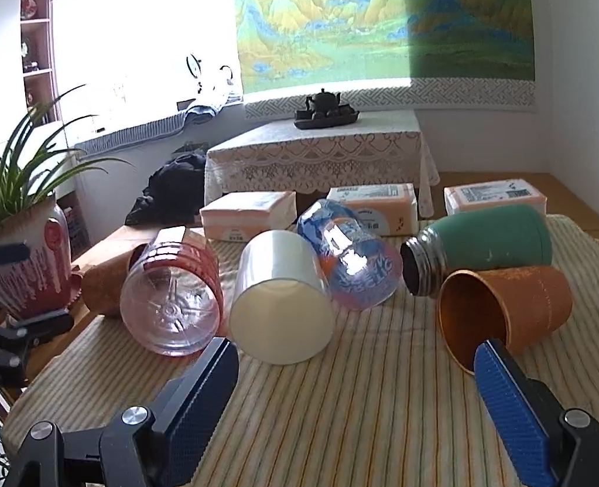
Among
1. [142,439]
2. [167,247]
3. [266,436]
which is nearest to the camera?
[142,439]

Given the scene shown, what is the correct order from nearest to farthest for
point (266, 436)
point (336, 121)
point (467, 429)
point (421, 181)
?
point (467, 429) < point (266, 436) < point (421, 181) < point (336, 121)

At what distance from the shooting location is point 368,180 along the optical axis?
3.527 ft

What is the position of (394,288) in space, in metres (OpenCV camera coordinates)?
(0.082, 0.040, 0.305)

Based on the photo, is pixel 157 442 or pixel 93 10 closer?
pixel 157 442

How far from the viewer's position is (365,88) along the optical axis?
1.591 meters

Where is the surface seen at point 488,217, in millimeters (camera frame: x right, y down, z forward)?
(153, -21, 265)

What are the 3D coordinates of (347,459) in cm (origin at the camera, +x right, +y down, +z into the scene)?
(2.3, 12.4, 17.9)

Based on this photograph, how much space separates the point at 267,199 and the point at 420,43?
4.642 feet

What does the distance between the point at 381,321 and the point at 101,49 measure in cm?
332.4

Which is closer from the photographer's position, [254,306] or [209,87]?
[254,306]

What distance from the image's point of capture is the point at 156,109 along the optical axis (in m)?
2.616

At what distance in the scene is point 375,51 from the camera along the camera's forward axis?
150.0cm

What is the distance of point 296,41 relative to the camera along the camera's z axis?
1567 mm

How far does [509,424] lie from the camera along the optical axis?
74 millimetres

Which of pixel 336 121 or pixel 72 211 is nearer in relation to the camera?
pixel 336 121

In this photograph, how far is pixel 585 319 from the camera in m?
0.223

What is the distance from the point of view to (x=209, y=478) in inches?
6.98

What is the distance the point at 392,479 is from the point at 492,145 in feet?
5.761

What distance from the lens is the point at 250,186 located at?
1.198 metres

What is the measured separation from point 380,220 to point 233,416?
11.06 inches

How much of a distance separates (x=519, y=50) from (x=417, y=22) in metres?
0.507

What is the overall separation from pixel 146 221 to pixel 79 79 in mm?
2111
